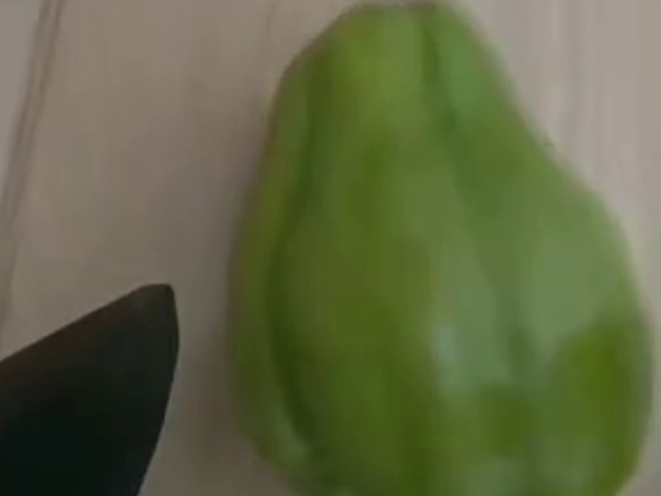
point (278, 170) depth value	0.123 meters
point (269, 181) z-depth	0.124 meters
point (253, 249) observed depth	0.120 meters
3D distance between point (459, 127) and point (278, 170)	0.031 meters
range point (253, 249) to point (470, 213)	0.036 meters
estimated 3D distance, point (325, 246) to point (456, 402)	0.029 meters
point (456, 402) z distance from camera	0.103 meters
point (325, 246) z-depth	0.110 meters
